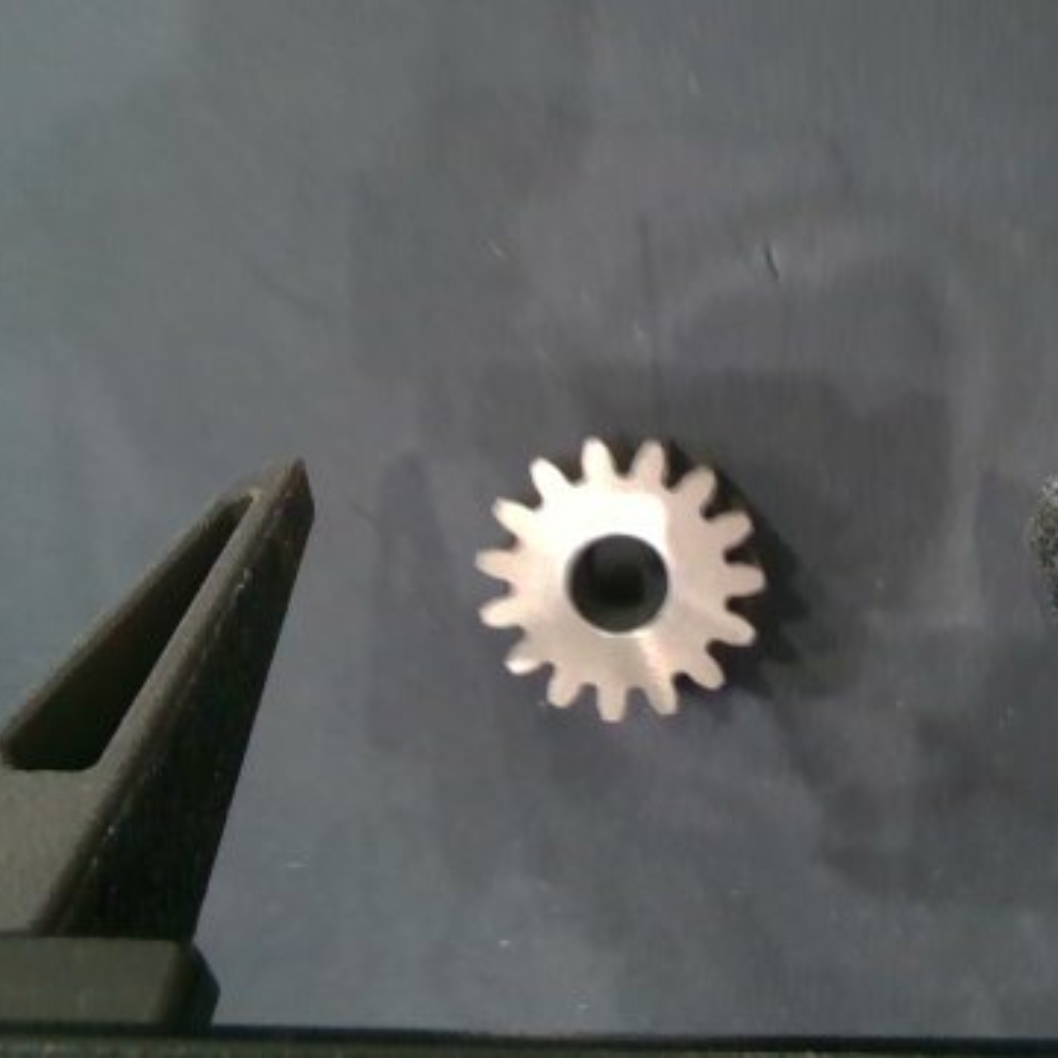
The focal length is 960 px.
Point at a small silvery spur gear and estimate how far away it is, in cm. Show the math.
Position in the image: (621, 574)
Edge pixels: (598, 441), (637, 688)
Size in the image = √((637 − 598)² + (688 − 441)²) = 250 px
Actual size ≈ 3.7 cm
Depth = focal length × actual size / size in the image = 960 × 3.7 / 250 = 14.2 cm
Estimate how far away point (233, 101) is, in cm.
15.9
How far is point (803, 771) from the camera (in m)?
0.17
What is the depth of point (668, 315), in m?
0.16
